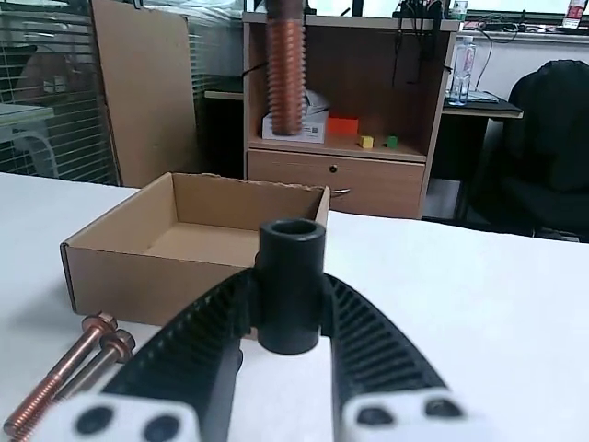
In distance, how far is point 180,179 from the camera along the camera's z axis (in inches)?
15.84

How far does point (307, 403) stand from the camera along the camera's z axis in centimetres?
22.3

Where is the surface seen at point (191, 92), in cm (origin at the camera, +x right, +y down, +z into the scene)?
(-42.9, -49.7, 160.7)

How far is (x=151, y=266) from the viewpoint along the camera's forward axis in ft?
0.84

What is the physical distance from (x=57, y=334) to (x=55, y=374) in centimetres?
5.4

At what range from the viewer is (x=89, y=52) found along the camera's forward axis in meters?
1.07

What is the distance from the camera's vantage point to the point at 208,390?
0.08 meters

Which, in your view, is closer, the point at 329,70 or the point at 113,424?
the point at 113,424

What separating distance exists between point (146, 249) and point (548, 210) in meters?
1.54

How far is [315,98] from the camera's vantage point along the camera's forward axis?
131.6 cm

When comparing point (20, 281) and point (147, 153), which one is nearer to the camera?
point (20, 281)

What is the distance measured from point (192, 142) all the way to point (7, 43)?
0.69 metres

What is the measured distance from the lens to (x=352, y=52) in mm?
1335

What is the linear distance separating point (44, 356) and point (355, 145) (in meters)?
1.08

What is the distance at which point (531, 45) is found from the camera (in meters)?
1.72

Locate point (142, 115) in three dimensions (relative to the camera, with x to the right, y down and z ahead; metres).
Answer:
(-0.496, -0.326, 1.285)

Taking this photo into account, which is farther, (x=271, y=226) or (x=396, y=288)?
(x=396, y=288)

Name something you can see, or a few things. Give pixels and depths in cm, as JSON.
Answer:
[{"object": "open brown cardboard box", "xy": [146, 268], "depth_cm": 25.8}, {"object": "short black cylindrical sleeve", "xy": [290, 272], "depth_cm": 11.8}, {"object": "white worktop", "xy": [478, 275], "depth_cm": 35.9}]
